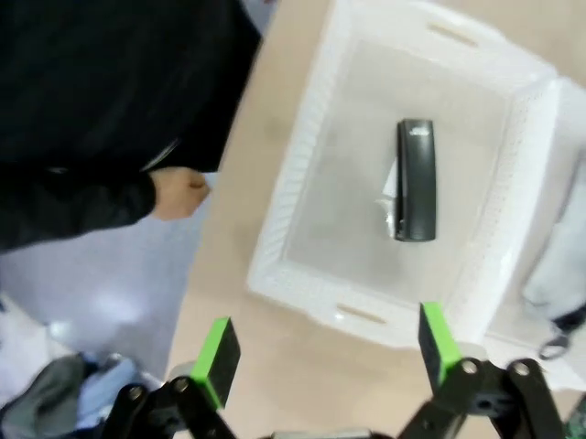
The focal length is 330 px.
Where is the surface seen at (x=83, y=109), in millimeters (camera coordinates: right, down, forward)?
(-197, -108, 255)

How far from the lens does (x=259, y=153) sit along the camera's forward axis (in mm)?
343

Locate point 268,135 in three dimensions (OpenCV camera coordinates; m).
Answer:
(-0.026, -0.093, 0.339)

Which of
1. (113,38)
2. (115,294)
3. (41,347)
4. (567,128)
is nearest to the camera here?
(113,38)

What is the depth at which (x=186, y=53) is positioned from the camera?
1.038 ft

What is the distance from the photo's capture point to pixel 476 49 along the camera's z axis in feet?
0.812

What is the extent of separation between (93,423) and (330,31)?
1.693 m

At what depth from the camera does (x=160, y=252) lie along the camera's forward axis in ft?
4.622

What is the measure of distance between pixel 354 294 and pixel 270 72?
0.821 feet

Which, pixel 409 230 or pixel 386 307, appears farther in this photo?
pixel 386 307

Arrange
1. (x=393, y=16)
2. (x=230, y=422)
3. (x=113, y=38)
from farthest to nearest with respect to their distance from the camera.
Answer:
(x=230, y=422) → (x=393, y=16) → (x=113, y=38)

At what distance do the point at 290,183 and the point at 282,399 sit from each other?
0.896ft

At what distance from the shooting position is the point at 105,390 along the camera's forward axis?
1283 millimetres

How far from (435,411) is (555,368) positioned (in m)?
0.361

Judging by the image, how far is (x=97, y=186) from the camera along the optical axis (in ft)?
1.098

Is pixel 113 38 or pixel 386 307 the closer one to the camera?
pixel 113 38

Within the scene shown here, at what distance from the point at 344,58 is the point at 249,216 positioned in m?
0.192

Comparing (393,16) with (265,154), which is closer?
(393,16)

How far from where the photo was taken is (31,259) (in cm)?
159.8

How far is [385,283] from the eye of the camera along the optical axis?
1.108ft

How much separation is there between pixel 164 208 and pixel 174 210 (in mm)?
22

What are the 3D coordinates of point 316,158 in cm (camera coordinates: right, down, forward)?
(2.3, -6.6, 32.9)

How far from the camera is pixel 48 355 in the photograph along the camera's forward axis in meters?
1.678
